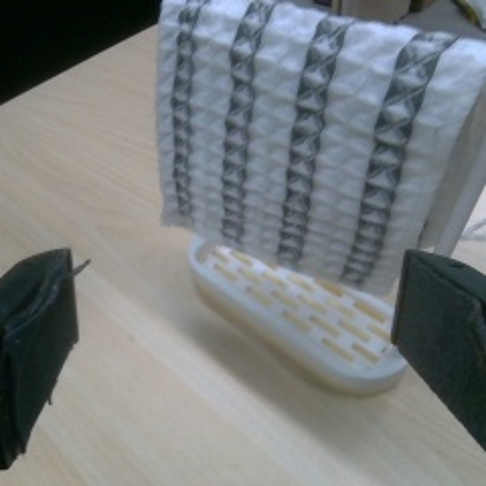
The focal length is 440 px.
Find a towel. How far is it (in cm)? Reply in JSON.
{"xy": [314, 102], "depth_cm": 16.8}
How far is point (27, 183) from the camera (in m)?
0.44
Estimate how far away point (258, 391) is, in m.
0.27
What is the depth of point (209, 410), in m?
0.27
